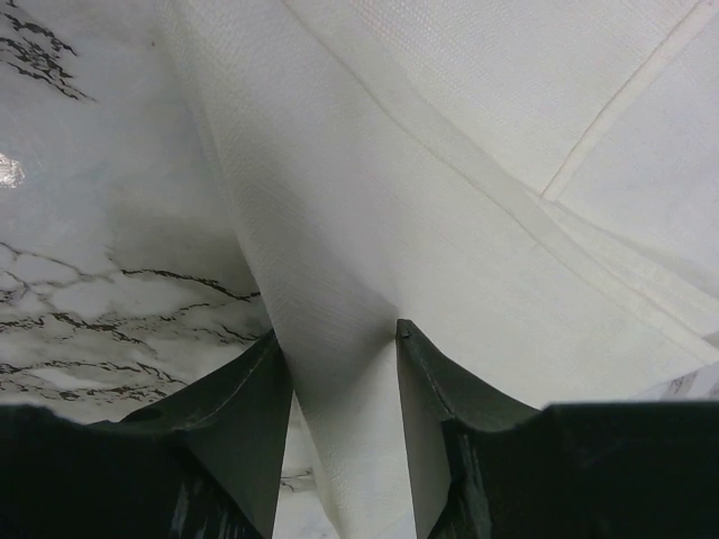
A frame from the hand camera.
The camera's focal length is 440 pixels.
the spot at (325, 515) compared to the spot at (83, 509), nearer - The spot at (83, 509).
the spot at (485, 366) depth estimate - 20.0 cm.
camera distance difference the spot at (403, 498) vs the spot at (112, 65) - 10.2 cm.
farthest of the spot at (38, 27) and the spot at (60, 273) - The spot at (60, 273).
